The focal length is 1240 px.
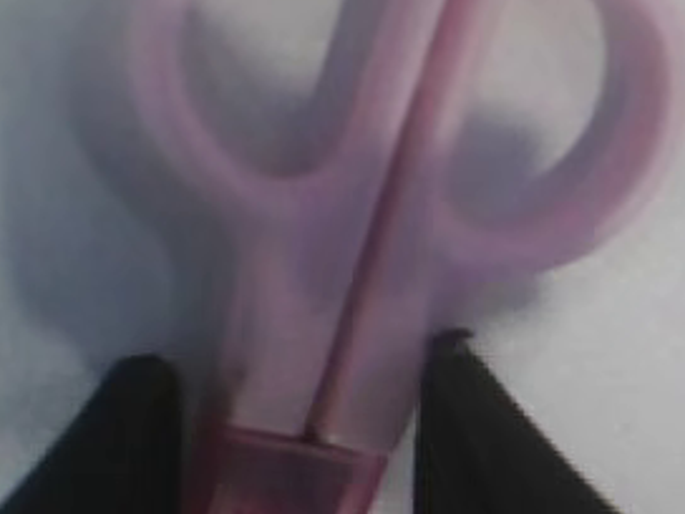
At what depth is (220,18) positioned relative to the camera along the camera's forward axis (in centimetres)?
10.9

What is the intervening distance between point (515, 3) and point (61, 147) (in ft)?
0.14

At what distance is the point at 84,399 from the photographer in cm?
12.0

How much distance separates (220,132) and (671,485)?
6.4cm

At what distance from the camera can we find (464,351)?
12.5cm

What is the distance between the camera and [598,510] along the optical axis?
0.09m

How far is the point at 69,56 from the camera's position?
4.22 inches

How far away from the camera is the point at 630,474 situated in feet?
0.45

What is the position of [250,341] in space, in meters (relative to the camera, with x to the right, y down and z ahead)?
(-0.009, 0.008, 0.118)

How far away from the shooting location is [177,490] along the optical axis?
11.6 cm

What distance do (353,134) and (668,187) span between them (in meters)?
0.03

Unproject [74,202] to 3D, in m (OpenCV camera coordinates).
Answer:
(-0.024, -0.005, 0.112)

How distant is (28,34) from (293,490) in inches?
1.99

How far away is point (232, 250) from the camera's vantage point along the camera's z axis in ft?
0.38

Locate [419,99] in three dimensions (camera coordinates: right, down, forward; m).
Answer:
(0.007, -0.015, 0.115)

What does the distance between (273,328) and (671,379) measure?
0.04m

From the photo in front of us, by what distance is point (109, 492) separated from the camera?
93 millimetres
